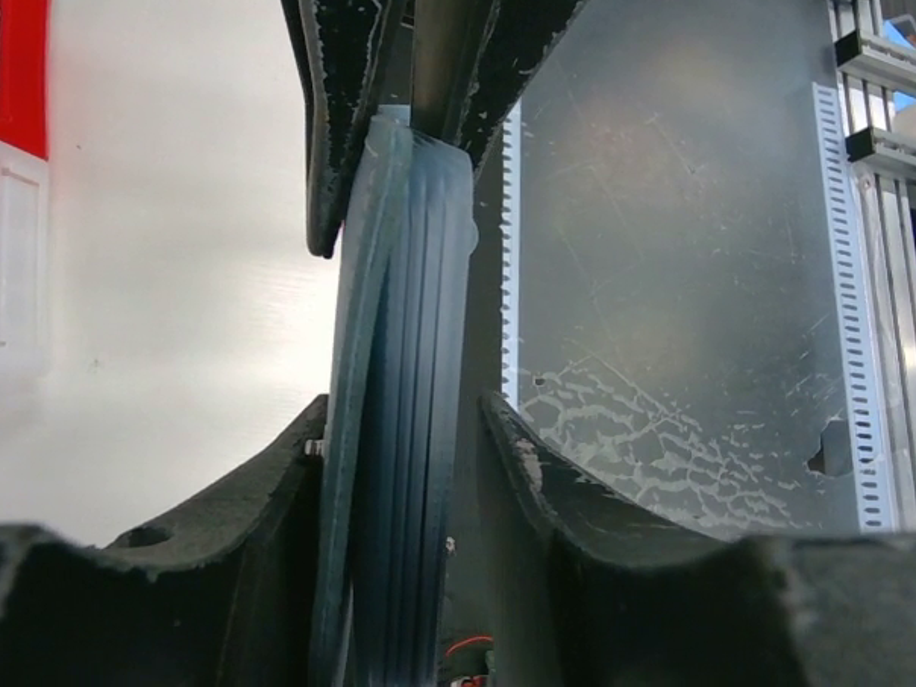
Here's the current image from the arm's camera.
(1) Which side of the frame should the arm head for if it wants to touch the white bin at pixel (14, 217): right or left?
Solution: Left
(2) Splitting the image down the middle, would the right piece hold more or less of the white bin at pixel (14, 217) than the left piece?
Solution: Less
